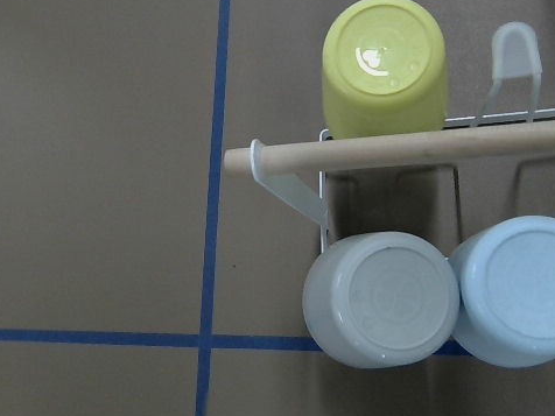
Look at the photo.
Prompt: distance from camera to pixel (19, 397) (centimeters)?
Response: roughly 45.3 cm

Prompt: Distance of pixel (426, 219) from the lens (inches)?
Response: roughly 15.1 in

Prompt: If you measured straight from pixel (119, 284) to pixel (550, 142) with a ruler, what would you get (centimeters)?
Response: roughly 34.7 cm

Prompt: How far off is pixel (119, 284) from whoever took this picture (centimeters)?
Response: roughly 44.5 cm

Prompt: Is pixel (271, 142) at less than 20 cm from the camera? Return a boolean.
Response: false

